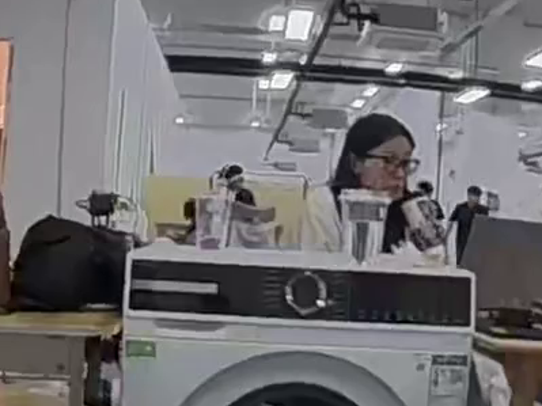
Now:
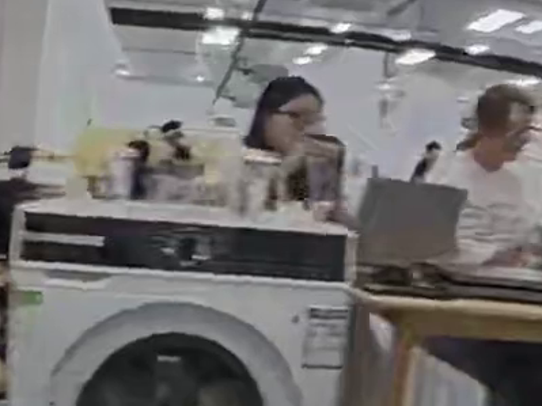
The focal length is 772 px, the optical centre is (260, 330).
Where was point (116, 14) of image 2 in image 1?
[173, 61]
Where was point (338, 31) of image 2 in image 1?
[394, 72]
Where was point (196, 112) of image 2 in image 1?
[254, 157]
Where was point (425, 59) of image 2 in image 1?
[482, 96]
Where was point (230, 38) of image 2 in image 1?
[286, 82]
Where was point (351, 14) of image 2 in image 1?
[406, 54]
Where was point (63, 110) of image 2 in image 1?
[127, 158]
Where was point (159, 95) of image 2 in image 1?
[218, 142]
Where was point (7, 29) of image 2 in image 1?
[69, 77]
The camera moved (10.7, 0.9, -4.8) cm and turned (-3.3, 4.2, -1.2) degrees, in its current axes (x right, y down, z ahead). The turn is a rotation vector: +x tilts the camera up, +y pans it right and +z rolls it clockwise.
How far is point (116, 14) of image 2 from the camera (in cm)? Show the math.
In image 1: (173, 61)
Lens distortion: too large to triangulate
Estimated depth ≈ 715.8 cm
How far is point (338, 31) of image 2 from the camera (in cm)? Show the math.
In image 1: (394, 72)
Lens distortion: too large to triangulate
Estimated depth ≈ 747.2 cm
